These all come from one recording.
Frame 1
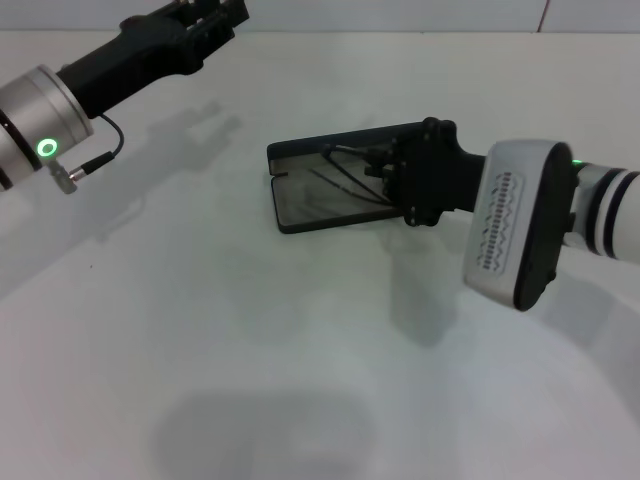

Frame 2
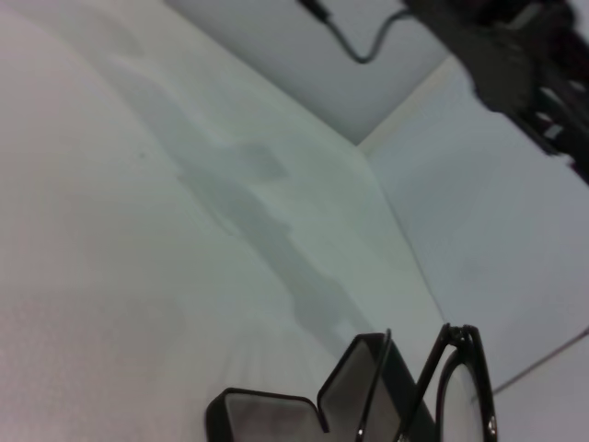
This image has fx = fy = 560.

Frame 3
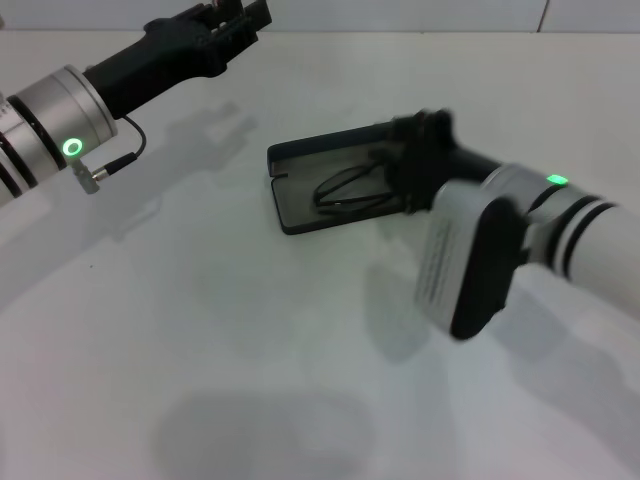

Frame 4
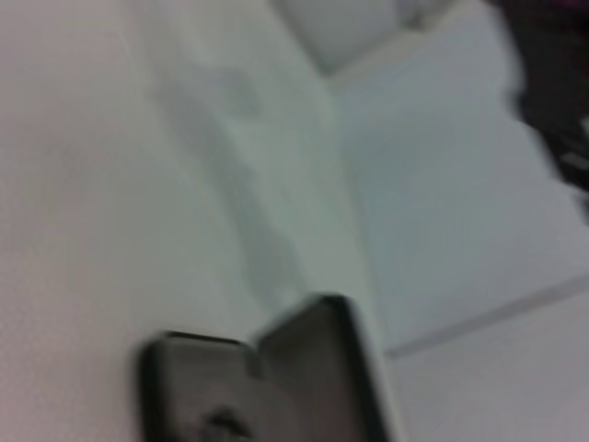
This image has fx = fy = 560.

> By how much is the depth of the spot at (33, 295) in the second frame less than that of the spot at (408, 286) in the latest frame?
0.280 m
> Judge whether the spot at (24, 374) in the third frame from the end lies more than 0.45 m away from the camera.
no
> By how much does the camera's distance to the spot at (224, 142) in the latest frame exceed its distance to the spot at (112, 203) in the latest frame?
0.113 m
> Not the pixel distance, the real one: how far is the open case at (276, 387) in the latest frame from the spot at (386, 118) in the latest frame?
0.421 m
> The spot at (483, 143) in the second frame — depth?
0.581 m
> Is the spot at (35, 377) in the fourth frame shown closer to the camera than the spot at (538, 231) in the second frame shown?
yes
